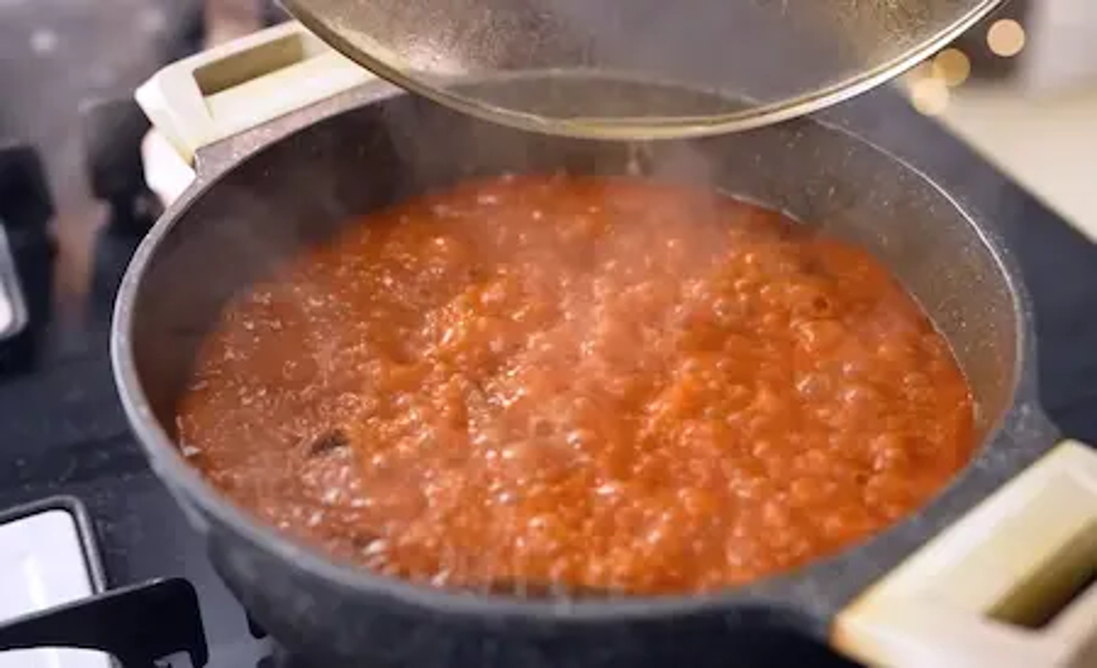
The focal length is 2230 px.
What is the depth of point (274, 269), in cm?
79.0
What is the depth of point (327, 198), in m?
0.802
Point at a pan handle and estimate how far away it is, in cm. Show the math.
Pixel: (244, 86)
Opposite edges: (147, 113), (352, 62)
Span in pixels = √((352 - 147)² + (113 - 62)²) = 211 px
True span ≈ 7.5 cm
Depth = focal length · true span / span in pixels = 2230 · 7.5 / 211 = 79.3 cm
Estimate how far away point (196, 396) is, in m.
0.740
